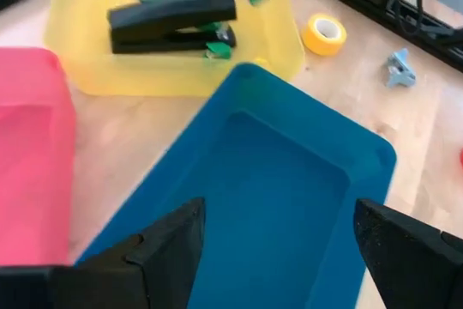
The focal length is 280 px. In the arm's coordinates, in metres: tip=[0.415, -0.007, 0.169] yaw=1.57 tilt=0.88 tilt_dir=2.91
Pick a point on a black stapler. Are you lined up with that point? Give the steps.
Black stapler: pixel (171, 25)
Going straight down, the gripper lands at: (214, 264)
Offset right in the image ≈ -0.070 m
Offset up in the image ≈ 0.248 m
Image right, in the arm's axes = (cos(yaw), sin(yaw)) = (cos(1.57), sin(1.57)) = (0.001, 1.000)
Image up, in the arm's axes = (-sin(yaw), cos(yaw)) = (-1.000, 0.001)
Move = offset right · image right + offset up · image up = -0.070 · (0.001, 1.000) + 0.248 · (-1.000, 0.001) = (-0.248, -0.070) m
Target = tip + move = (0.415, -0.007) + (-0.248, -0.070) = (0.167, -0.077) m
Distance to move = √((-0.248)² + (-0.070)²) = 0.258 m
Lined up (within 0.02 m)? 0.258 ≥ 0.02, so no
